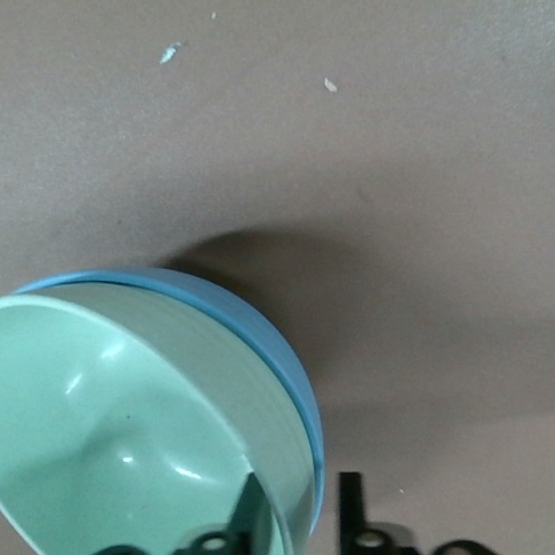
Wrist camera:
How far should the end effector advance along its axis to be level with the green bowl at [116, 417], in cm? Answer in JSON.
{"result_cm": 4.7}
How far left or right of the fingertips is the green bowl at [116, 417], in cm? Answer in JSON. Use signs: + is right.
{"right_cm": -7.9}
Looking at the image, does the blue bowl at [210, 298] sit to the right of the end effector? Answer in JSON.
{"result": false}
